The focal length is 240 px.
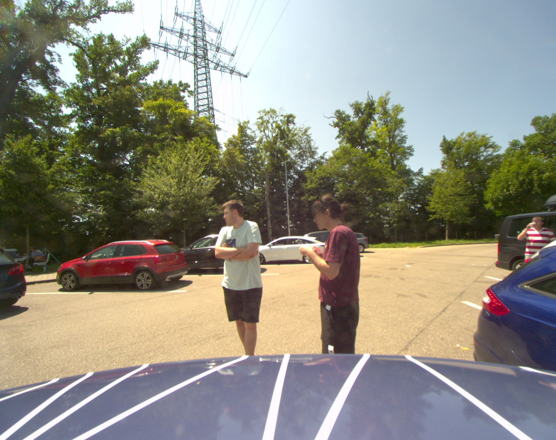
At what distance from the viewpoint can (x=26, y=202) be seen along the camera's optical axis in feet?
39.2

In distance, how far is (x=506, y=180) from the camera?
80.1 ft

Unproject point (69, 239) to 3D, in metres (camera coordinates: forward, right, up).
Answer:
(19.80, -16.86, -1.65)

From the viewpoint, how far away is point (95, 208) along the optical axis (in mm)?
22789

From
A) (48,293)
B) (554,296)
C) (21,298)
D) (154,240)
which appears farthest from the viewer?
(154,240)

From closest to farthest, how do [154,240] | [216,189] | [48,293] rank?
[48,293], [154,240], [216,189]

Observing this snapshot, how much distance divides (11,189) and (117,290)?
9171 millimetres

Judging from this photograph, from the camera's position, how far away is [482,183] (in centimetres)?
3713

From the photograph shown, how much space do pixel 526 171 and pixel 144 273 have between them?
3412cm

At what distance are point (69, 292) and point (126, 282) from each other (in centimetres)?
189

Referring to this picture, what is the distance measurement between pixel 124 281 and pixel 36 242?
673 inches

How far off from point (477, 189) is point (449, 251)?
3318 centimetres

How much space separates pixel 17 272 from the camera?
18.3ft

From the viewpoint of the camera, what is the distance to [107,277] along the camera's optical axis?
7.04m

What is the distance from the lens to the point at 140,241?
21.3m

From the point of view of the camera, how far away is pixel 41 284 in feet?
28.8

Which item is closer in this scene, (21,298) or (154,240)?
(21,298)

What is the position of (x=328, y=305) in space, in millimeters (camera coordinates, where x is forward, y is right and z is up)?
(1591, 355, -593)

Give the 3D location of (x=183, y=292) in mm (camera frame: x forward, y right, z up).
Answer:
(7180, -2864, -2209)

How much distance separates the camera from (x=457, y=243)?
22.1m

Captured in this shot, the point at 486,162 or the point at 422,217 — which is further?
the point at 486,162

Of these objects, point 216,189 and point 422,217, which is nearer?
point 216,189

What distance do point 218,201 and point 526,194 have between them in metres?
31.1
